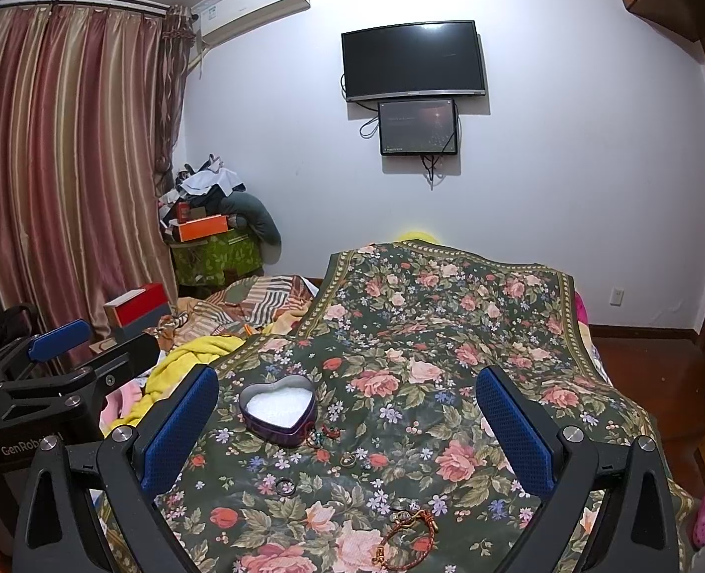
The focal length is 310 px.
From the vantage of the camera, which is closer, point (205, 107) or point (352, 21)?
point (352, 21)

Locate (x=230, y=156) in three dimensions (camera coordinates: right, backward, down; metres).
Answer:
(-0.820, -1.837, -0.881)

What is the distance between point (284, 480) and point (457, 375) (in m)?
0.281

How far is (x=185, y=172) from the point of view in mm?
1635

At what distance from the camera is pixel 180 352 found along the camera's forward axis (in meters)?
0.579

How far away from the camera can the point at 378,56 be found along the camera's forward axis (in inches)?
49.96

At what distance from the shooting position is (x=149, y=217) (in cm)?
159.0

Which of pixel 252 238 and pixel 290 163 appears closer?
pixel 290 163

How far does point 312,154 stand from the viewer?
1660mm

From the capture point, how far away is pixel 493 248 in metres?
1.507

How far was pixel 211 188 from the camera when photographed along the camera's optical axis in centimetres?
154.5

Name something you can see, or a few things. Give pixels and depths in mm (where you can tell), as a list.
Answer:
- bracelet (404, 538)
- tin (278, 409): 354 mm
- bed (454, 302): 756 mm

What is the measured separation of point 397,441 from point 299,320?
535mm

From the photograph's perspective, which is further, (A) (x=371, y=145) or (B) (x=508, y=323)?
(A) (x=371, y=145)

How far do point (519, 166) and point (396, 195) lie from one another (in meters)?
0.684

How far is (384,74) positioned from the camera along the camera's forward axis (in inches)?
51.19

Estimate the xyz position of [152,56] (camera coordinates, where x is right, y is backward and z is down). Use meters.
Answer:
(-1.412, -1.371, -1.638)

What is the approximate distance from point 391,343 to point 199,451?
1.101 feet
